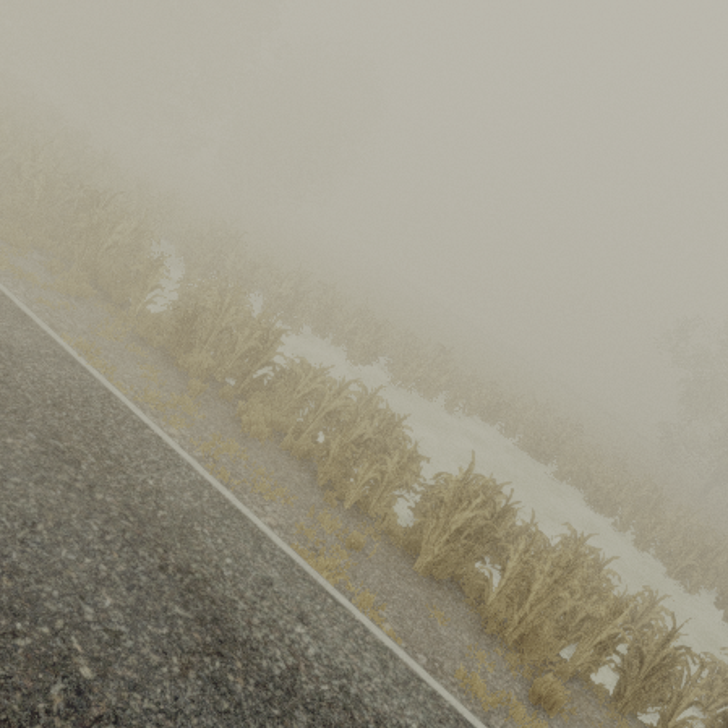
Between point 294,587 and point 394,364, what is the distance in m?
15.3

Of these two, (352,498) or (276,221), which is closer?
(352,498)

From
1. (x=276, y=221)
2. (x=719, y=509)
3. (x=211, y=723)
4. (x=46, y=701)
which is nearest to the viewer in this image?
(x=46, y=701)

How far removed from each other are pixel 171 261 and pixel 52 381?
41.9 feet

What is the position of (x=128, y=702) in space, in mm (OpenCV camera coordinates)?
(-1933, 2815, 4362)

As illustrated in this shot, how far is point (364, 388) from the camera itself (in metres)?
13.6

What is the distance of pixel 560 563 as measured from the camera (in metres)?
7.95

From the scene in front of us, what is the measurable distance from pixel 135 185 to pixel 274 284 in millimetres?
7895

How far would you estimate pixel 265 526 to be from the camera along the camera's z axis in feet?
25.0

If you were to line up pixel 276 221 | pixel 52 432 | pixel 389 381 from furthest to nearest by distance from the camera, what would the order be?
pixel 276 221, pixel 389 381, pixel 52 432

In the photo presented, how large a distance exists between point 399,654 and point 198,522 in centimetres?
311

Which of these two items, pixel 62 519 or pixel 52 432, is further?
pixel 52 432

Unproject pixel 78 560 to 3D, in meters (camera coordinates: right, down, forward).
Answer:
(-2.87, 1.99, 5.41)

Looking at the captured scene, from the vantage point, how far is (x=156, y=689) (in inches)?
180

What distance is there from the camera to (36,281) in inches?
449

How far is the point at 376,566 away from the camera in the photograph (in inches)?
329

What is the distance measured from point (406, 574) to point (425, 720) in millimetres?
2854

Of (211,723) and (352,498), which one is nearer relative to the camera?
(211,723)

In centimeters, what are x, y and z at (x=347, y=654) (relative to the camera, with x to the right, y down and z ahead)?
(-18, 345, 608)

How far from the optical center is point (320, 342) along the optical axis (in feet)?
69.2
